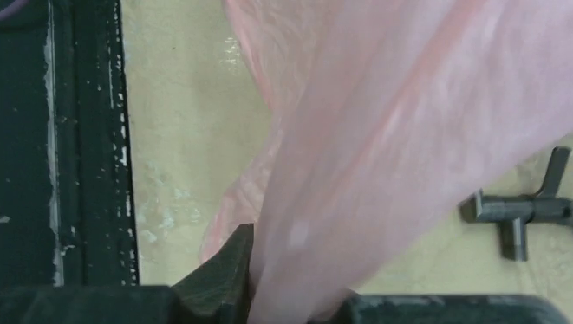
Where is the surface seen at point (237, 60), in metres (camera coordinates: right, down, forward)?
(-0.049, -0.101, 0.374)

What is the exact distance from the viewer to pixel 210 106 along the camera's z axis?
0.359 metres

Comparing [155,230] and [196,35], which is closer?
[155,230]

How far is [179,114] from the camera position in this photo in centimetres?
35.2

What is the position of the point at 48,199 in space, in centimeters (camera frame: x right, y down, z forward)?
(-20.5, 3.2, 31.1)

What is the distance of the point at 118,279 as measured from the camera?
31.1 centimetres

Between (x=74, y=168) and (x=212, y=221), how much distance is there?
0.131 meters

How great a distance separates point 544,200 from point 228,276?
38.3 cm

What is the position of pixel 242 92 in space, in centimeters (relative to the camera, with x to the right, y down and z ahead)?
(-4.4, -6.8, 36.7)

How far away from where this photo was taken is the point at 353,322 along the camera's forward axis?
0.108ft

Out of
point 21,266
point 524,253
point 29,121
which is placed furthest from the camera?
point 524,253

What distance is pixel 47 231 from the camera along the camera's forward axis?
1.003ft

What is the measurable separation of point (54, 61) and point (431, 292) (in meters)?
0.414

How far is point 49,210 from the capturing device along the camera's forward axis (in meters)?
0.309

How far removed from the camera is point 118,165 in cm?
33.1

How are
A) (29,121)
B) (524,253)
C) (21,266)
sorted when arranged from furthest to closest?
(524,253), (29,121), (21,266)

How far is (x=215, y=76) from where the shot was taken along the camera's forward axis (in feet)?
1.199

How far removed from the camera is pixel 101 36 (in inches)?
13.84

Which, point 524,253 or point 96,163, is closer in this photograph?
point 96,163

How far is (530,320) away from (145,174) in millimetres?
338

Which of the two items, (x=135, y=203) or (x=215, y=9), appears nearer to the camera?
(x=135, y=203)

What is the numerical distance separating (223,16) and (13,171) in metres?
0.241
